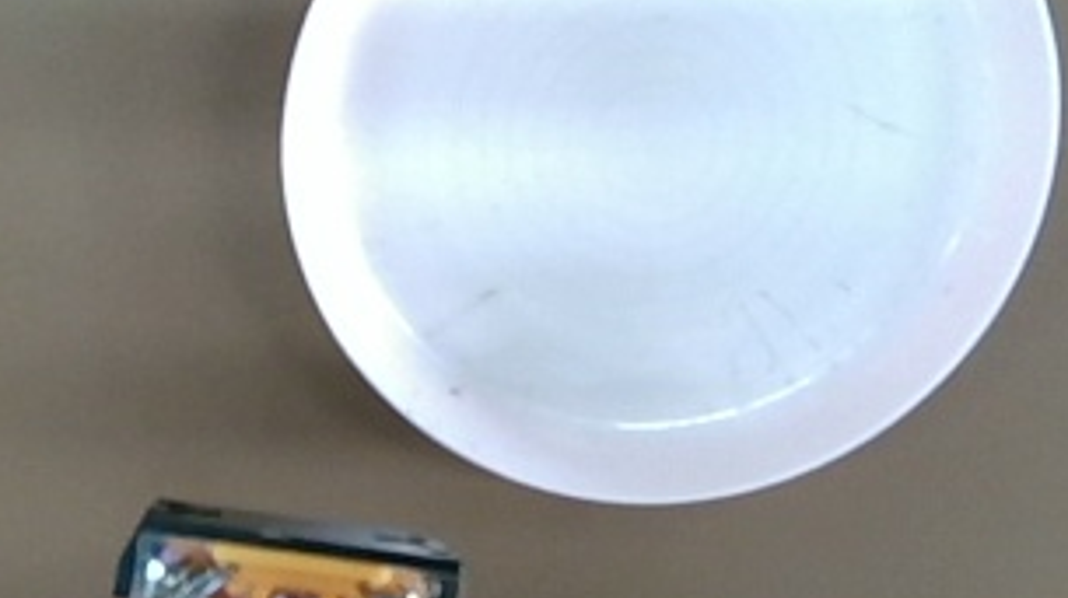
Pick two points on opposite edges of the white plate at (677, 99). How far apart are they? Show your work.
Actual size ≈ 18.4 cm
Opposite edges: (285, 127), (1055, 127)
Size in pixels = 1055 − 285 = 770 px
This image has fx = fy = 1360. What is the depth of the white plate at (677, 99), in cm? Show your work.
Depth = focal length × actual size ÷ size in pixels = 1360 × 18.4 ÷ 770 = 32.5 cm
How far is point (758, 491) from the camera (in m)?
0.374
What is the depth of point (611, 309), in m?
0.355
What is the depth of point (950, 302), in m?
0.342
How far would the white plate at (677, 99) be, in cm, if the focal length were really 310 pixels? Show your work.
Depth = focal length × actual size ÷ size in pixels = 310 × 18.4 ÷ 770 = 7.4 cm
